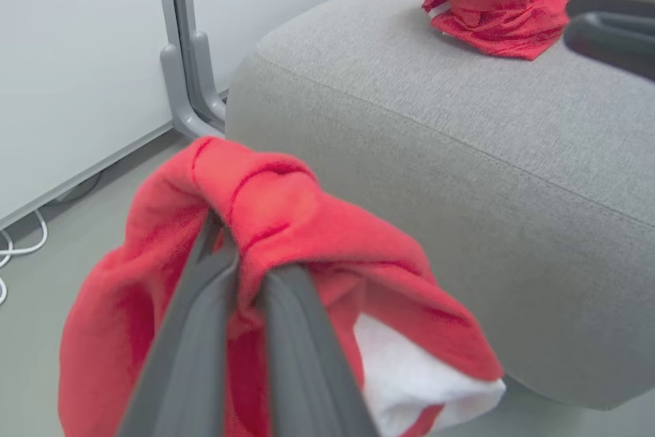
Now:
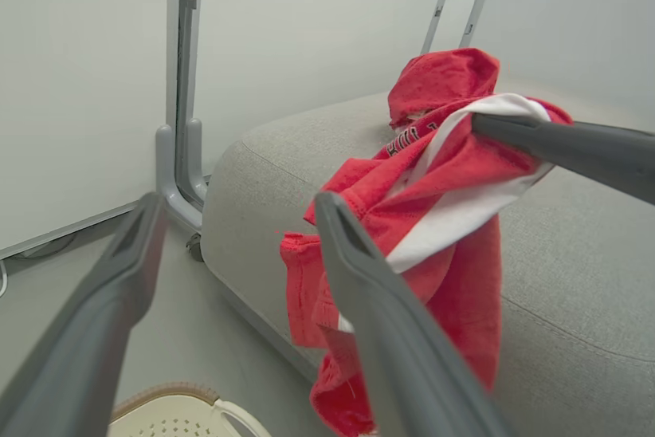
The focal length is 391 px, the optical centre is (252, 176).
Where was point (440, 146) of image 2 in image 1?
moved
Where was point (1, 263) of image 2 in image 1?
[37, 212]
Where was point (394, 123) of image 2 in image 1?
[427, 4]
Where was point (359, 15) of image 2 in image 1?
out of view
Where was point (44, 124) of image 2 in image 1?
[41, 65]
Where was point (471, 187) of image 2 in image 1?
moved
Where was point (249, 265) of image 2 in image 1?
hidden
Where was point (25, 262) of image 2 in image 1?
[59, 207]
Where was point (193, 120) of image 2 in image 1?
[197, 33]
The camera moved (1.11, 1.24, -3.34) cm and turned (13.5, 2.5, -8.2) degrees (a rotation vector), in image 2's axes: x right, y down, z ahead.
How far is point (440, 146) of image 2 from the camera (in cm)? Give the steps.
Match in image 1: it moved, so can't triangulate
Depth by eye ≈ 19.1 cm
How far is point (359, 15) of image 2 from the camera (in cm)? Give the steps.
Match in image 1: out of view, so can't triangulate
Depth by eye ≈ 111.5 cm
